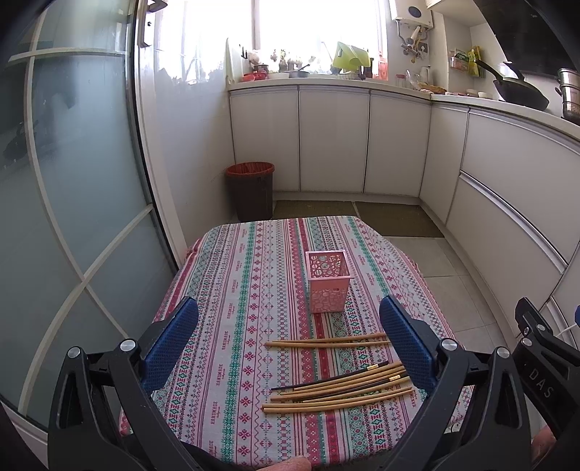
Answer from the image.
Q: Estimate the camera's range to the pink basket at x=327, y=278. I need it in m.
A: About 0.361m.
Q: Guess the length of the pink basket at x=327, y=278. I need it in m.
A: About 0.119m.
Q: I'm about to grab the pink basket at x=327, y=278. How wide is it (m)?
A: About 0.070m.
